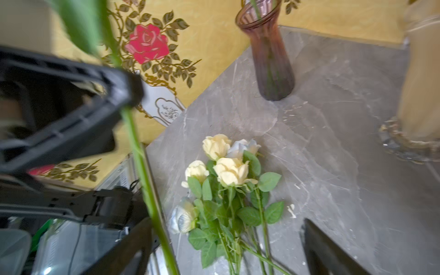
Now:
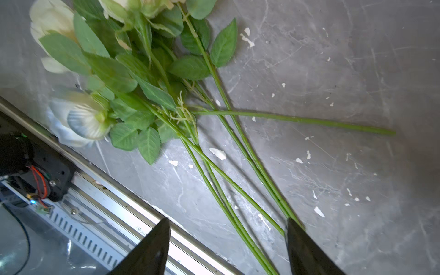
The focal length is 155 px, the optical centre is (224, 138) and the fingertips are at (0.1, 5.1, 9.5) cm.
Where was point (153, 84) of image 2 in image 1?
[225, 223]
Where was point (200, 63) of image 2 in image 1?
[256, 214]
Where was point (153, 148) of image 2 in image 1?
[209, 257]
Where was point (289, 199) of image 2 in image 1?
out of view
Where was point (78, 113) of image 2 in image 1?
[184, 217]
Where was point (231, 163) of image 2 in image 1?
out of view
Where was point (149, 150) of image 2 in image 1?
[206, 257]
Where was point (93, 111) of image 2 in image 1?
[190, 218]
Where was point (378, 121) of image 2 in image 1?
out of view
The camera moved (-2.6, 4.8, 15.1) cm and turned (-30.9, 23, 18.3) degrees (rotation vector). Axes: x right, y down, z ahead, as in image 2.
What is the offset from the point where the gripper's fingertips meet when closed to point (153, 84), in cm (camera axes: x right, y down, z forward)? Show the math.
Match in image 1: (225, 223)
Lens distortion: small, but non-square pixels can throw off triangulation
Depth ≈ 16.6 cm
Right of the camera ≈ -7.6 cm
Down from the camera ≈ -5.4 cm
From the fingertips = (right, down, depth) − fingertips = (-7.6, -5.4, 16.6) − (0.1, 5.1, 9.5) = (-7.7, -10.5, 7.1) cm
Would closing now pinch that exact spot? no
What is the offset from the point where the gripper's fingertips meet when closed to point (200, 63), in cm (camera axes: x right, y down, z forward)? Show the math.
Match in image 1: (256, 214)
Lens distortion: small, but non-square pixels can throw off triangulation
Depth ≈ 20.5 cm
Right of the camera ≈ -3.3 cm
Down from the camera ≈ -9.3 cm
From the fingertips = (right, down, depth) − fingertips = (-3.3, -9.3, 20.5) − (0.1, 5.1, 9.5) = (-3.4, -14.4, 11.0) cm
Would closing now pinch that exact spot? no
